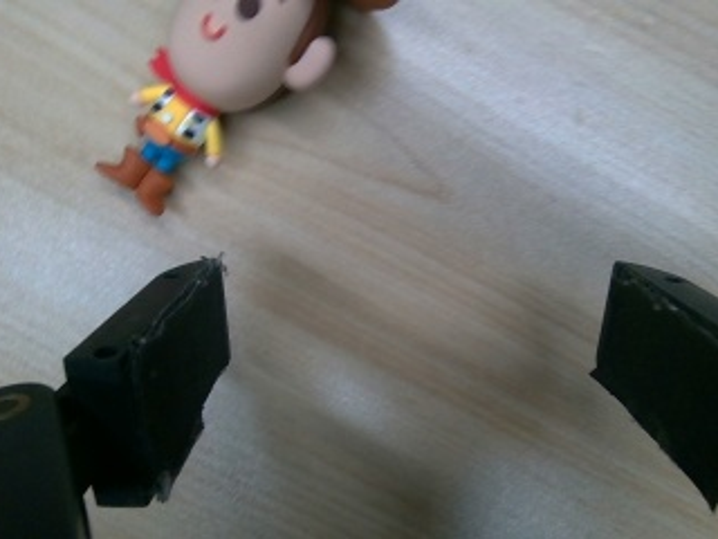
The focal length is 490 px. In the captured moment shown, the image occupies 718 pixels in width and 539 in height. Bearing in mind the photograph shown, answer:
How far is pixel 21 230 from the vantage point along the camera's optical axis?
0.370ft

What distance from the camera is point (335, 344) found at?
0.368 ft

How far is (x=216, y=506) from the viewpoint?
113 millimetres

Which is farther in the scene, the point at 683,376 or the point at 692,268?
the point at 692,268

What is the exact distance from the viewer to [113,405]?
0.209 feet

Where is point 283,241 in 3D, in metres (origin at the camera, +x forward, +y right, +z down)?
(0.112, -0.017, -0.006)

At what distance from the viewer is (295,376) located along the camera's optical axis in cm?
11.3

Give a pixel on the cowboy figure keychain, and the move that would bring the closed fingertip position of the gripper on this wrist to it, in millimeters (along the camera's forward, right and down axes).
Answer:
(203, 84), offset (-18, -42, -42)

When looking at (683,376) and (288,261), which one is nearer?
(683,376)

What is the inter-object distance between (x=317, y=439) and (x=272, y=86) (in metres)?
0.077

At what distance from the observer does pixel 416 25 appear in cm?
11.1

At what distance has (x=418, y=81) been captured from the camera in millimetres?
111

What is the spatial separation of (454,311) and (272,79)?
6.3cm

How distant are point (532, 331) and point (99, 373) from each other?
88 mm

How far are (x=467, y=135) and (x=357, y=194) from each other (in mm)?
29

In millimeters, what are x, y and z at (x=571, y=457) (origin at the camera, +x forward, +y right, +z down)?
(112, 50, 44)

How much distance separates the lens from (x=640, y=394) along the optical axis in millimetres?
82
